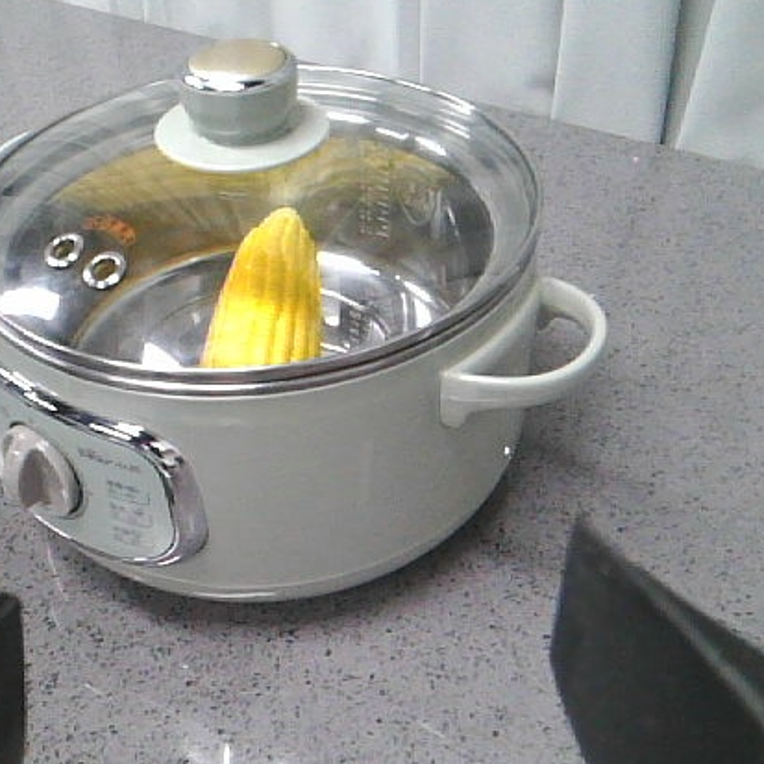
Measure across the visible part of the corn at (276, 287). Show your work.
Actual span ≈ 4.4 cm
Edges: (222, 287), (319, 287)
Span in pixels = 319 - 222 = 97 px
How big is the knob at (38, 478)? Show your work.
Actual span ≈ 3.7 cm
Edges: (2, 442), (71, 512)
Span in pixels = √((71 - 2)² + (512 - 442)²) = 98 px
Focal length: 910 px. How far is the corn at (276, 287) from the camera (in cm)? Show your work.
Depth = focal length · actual span / span in pixels = 910 · 4.4 / 97 = 41.3 cm
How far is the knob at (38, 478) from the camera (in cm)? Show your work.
Depth = focal length · actual span / span in pixels = 910 · 3.7 / 98 = 34.4 cm
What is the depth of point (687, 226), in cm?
59.3
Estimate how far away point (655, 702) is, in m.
0.089
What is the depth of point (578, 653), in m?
0.108
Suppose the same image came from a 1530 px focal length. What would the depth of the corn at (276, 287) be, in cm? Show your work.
Depth = focal length · actual span / span in pixels = 1530 · 4.4 / 97 = 69.4 cm
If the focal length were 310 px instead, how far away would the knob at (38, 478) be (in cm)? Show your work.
Depth = focal length · actual span / span in pixels = 310 · 3.7 / 98 = 11.7 cm
